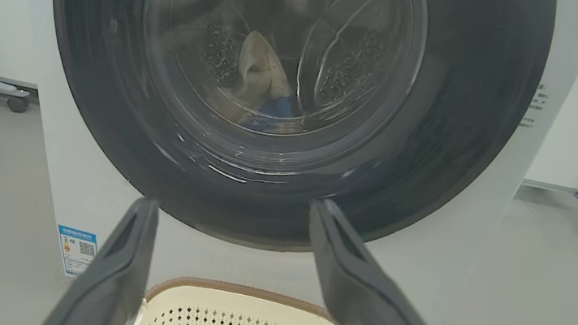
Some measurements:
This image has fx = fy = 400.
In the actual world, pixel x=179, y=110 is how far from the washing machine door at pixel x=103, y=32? ~12.5 centimeters
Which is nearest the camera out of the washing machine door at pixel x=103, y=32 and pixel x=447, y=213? the washing machine door at pixel x=103, y=32
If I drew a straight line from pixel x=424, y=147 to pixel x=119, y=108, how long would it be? ~34.2 centimeters
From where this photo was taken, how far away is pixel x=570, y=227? ~116.9 centimeters
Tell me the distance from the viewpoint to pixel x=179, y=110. ~47.7 centimeters
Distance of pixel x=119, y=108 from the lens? ~44.6 centimeters
